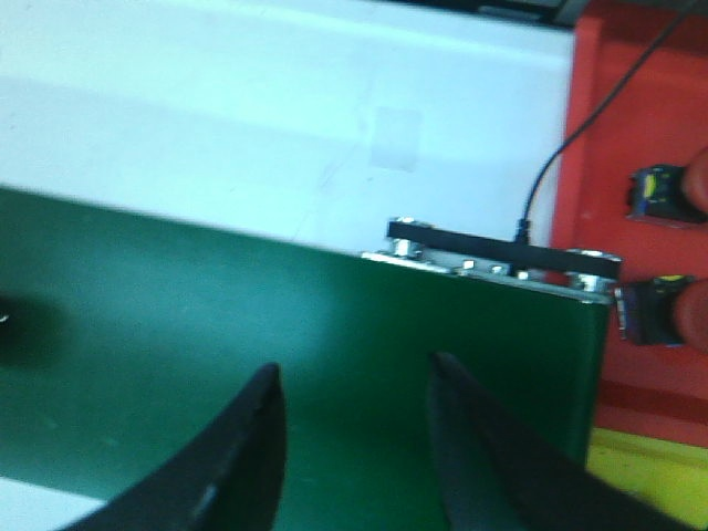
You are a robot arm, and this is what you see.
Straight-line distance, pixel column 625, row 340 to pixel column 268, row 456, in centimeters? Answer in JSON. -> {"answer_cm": 30.5}
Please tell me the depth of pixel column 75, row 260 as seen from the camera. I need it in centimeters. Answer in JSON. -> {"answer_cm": 27.8}
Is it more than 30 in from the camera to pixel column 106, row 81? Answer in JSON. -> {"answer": false}
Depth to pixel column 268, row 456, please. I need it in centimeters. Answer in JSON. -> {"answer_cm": 8.3}
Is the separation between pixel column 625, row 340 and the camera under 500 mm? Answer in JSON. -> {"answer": true}
